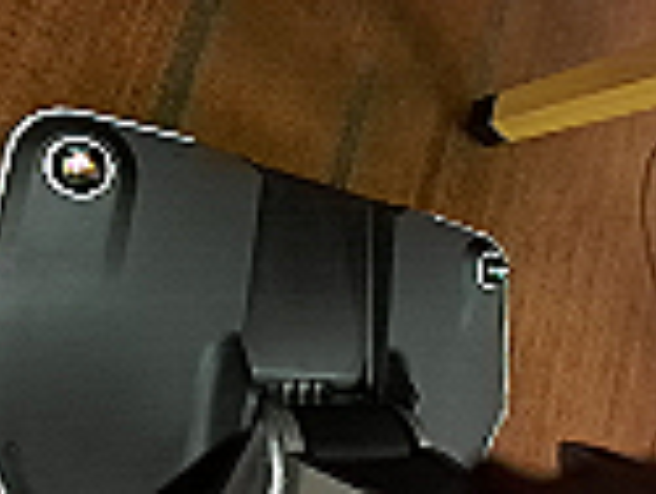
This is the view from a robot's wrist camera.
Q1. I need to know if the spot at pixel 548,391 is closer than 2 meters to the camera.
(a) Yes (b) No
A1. a

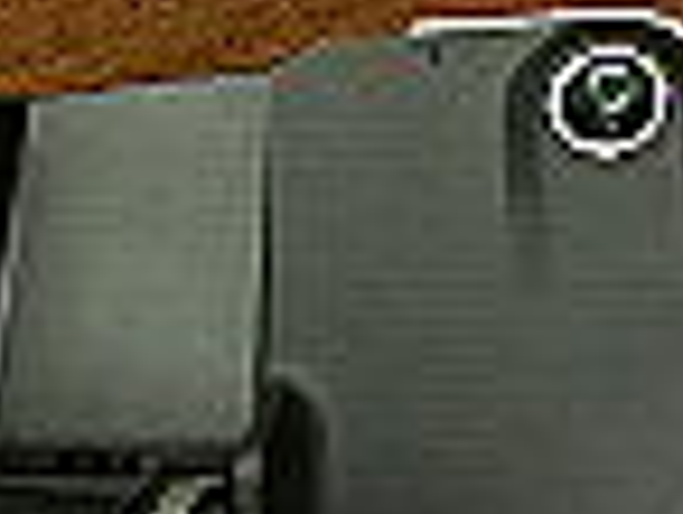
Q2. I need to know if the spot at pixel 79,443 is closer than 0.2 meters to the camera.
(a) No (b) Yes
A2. a

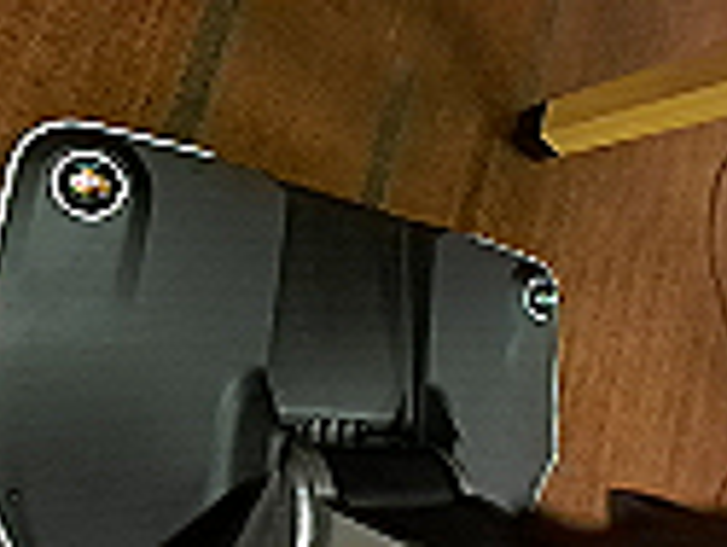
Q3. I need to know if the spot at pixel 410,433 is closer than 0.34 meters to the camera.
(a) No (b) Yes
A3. a

